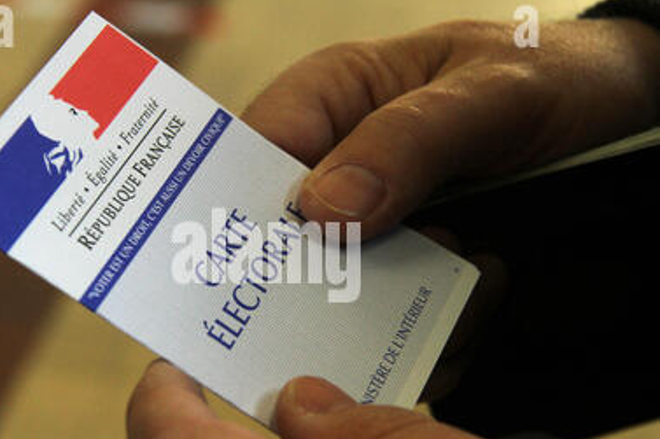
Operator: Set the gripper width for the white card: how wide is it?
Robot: 66 millimeters
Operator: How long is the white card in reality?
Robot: 142 millimeters
